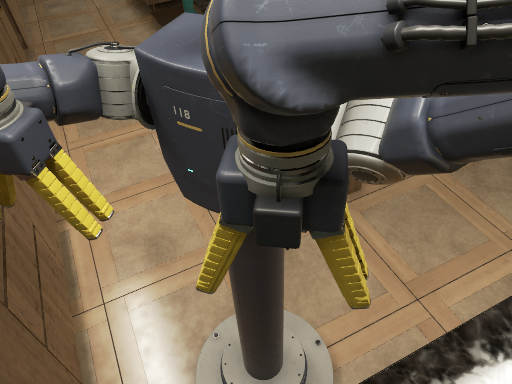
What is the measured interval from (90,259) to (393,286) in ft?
4.93

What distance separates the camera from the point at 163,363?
163.3cm

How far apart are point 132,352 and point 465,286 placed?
1518mm

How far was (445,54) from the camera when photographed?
180mm

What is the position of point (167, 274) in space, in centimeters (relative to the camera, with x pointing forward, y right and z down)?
(194.0, -43.5, 40.6)

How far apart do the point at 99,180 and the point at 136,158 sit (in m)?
0.28

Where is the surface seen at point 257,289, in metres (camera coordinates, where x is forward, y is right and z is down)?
(0.996, 0.004, 0.246)

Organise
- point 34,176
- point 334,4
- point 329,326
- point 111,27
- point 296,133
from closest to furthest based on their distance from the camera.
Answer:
1. point 334,4
2. point 296,133
3. point 34,176
4. point 329,326
5. point 111,27

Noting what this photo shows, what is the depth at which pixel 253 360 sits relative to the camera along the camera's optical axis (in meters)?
1.32

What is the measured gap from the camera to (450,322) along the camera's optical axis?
5.587 feet

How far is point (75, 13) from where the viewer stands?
4460 millimetres

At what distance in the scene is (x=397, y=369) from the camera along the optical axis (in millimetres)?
720

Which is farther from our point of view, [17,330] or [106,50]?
[17,330]

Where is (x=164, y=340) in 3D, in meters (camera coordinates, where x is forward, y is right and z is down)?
(1.702, -0.395, 0.641)

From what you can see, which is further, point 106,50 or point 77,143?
point 77,143

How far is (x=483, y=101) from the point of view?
38.9cm

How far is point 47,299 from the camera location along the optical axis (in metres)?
1.44

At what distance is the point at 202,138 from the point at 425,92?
1.564 feet

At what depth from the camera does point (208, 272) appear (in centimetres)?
34.9

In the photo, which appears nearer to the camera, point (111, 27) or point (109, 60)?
point (109, 60)

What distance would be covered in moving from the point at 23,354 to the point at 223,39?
3.871 feet

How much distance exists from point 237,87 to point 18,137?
0.890ft

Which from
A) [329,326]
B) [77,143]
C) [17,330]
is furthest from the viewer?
[77,143]
